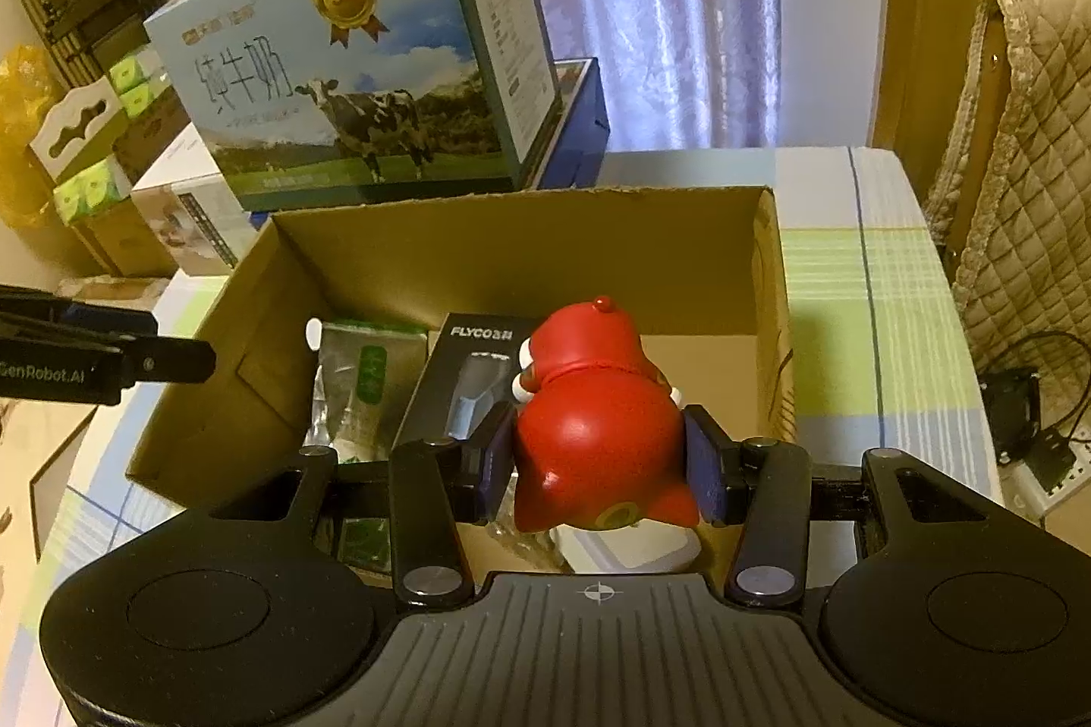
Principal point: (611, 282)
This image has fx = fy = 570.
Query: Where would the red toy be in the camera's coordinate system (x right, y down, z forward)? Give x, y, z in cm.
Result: 0.0, 3.0, 12.0
